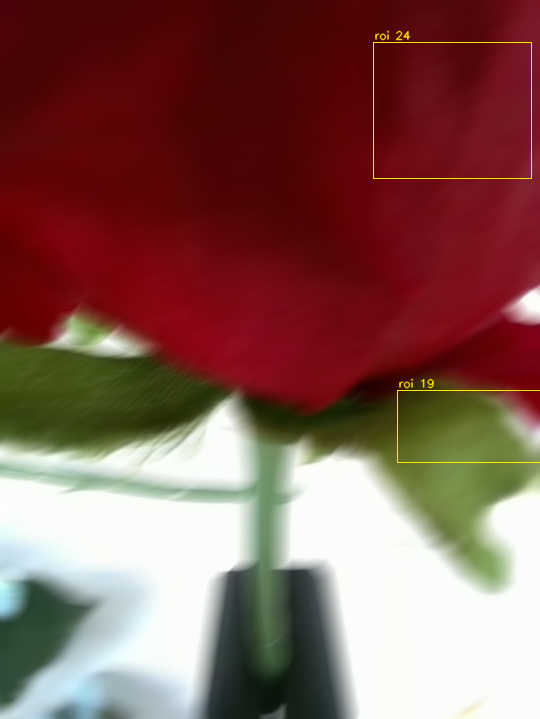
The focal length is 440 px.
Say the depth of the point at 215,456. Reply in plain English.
Approximately 8.9 inches.
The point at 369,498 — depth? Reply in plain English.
About 9.2 inches from the camera.
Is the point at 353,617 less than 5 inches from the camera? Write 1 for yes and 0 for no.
0
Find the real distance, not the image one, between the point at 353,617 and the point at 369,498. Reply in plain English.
Roughly 3.1 inches.
